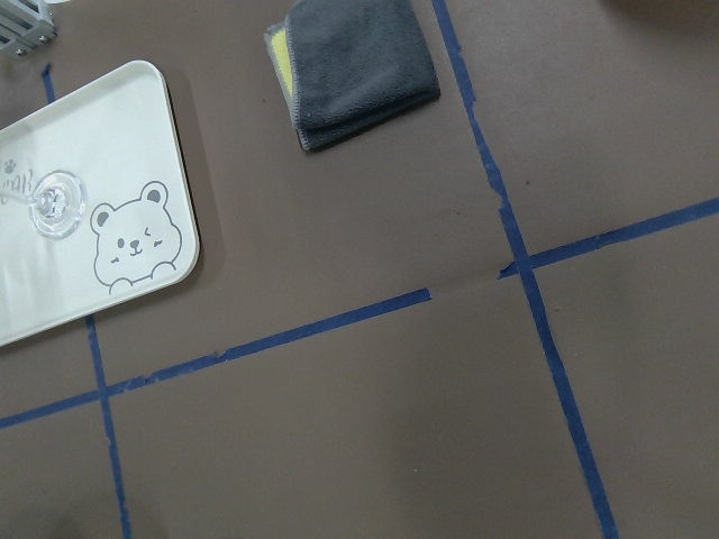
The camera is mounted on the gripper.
Question: How far does the camera sit from the spot at pixel [629, 236]?
Answer: 36 cm

Question: From where this photo was taken, how far away is the spot at pixel [144, 428]?
Answer: 47 cm

Question: Which has the larger distance to the camera, the spot at pixel [271, 417] or the spot at pixel [62, 376]?
Answer: The spot at pixel [62, 376]

Question: At what distance from the camera does the spot at pixel [703, 227] appear?
Answer: 35 cm

Question: If you measured straight from the spot at pixel [629, 236] to the spot at pixel [703, 227] with a ruler, what would you get?
Answer: 5 cm

Question: Where along the depth axis is the spot at pixel [509, 514], counting from the camera?
Answer: 37 cm

